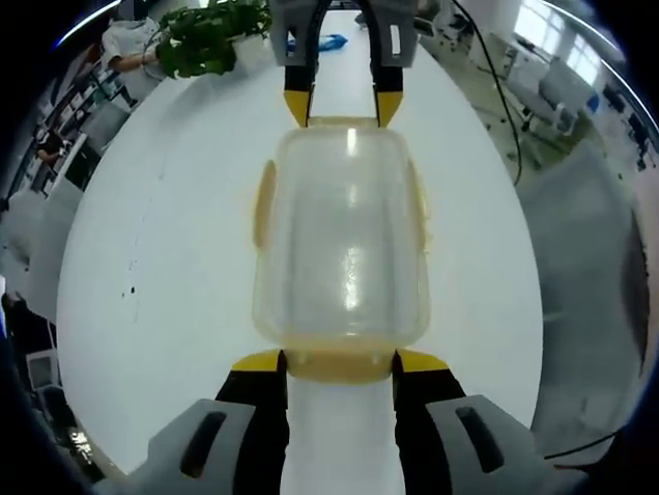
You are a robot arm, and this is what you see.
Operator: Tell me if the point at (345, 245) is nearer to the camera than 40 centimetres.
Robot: Yes.
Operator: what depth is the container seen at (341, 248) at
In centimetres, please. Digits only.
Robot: 19.6
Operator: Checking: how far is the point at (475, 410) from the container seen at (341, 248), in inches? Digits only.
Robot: 6.5
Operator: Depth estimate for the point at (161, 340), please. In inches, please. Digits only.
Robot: 8.1
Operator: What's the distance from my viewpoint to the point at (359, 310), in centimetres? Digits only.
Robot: 18.3
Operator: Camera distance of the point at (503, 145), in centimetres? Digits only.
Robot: 138.1
